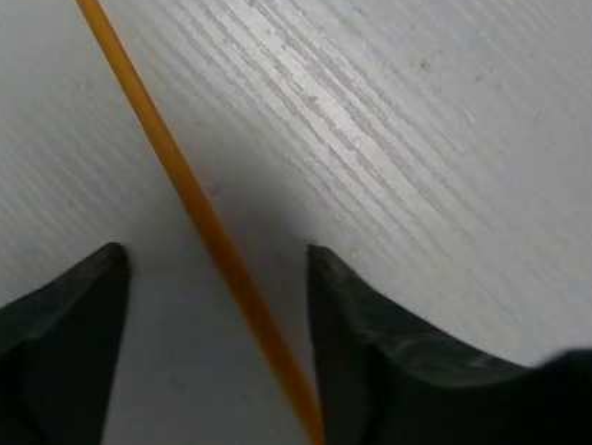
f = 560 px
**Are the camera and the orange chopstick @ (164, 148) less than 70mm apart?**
No.

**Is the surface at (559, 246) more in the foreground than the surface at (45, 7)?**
No.

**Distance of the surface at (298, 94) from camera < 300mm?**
Yes.

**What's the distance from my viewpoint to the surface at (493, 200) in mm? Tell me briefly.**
Somewhere near 154mm.

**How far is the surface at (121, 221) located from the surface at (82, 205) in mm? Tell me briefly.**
Close to 11mm.

